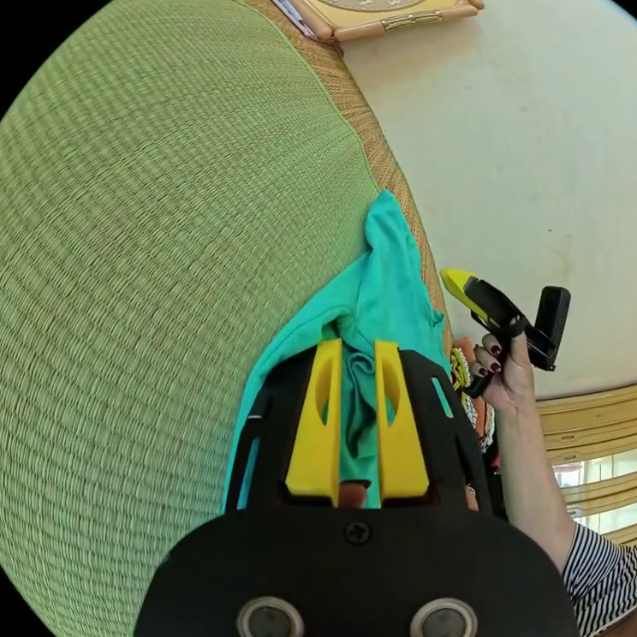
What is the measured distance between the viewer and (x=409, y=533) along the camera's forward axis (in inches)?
1.47

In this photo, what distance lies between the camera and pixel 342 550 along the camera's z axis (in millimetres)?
37

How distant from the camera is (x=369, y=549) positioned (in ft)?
0.119

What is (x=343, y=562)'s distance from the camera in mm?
34

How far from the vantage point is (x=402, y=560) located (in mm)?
32

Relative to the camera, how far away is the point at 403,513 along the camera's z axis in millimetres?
42

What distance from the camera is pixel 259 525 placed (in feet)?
0.146
